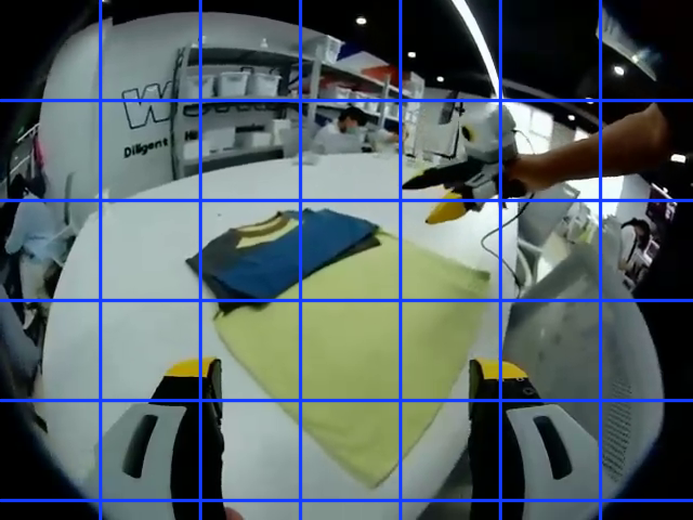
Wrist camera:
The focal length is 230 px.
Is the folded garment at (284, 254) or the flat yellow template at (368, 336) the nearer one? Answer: flat yellow template
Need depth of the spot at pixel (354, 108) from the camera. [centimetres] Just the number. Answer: 172.2
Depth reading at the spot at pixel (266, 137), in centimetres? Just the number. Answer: 210.6
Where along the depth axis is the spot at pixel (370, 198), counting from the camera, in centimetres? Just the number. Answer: 66.1
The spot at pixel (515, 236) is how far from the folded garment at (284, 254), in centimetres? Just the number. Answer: 66.4
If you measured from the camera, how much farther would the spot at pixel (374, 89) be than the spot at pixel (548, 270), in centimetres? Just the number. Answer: 253.0
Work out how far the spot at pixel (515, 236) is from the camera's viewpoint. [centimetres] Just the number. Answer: 58.2
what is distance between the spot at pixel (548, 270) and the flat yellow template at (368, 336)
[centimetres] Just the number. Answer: 100.2
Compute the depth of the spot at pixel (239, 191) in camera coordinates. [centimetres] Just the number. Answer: 63.0
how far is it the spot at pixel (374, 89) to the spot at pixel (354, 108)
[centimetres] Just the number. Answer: 233.6
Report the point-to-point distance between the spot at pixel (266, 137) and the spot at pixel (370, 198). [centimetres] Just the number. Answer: 207.2
